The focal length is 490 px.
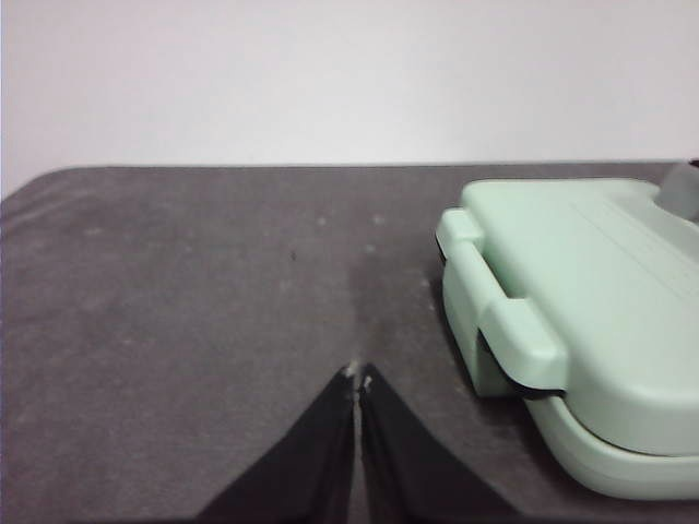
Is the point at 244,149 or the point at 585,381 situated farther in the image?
the point at 244,149

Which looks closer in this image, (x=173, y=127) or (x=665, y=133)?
(x=173, y=127)

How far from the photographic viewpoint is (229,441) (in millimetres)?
281

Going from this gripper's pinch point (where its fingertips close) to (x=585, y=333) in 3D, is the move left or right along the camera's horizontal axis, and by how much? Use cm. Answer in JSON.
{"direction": "right", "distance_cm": 10.4}

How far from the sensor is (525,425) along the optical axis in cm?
29.4

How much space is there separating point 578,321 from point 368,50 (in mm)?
530

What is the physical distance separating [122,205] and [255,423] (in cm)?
38.9

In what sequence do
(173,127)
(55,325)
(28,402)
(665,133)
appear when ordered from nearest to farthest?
1. (28,402)
2. (55,325)
3. (173,127)
4. (665,133)

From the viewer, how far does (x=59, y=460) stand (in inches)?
10.53

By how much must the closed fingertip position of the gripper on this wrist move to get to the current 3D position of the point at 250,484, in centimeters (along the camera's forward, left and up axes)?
(-4.9, 1.7, -0.3)

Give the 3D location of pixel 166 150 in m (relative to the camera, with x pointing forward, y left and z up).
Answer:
(0.696, 0.267, 0.157)

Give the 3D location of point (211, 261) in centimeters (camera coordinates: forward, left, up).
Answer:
(46.4, 13.7, 0.1)

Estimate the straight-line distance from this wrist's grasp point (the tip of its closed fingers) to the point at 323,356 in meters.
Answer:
0.23

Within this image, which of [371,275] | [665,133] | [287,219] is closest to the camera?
[371,275]

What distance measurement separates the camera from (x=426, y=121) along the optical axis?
0.71 meters

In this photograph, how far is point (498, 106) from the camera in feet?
2.32

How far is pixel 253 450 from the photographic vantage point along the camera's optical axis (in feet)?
0.90

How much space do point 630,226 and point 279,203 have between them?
379 millimetres

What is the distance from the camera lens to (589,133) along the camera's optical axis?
73.5cm

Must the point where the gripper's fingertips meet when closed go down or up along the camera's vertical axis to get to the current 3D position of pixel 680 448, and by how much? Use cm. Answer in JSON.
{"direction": "down", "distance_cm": 4.6}

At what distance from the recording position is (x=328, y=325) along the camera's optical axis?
0.38 m

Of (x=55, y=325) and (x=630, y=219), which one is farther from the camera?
(x=55, y=325)

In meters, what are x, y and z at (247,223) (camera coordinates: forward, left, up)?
(0.538, 0.120, 0.043)

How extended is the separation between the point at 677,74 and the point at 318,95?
0.51m

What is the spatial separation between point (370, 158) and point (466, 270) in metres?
0.45

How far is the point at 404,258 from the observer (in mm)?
475

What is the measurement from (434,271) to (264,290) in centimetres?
15.4
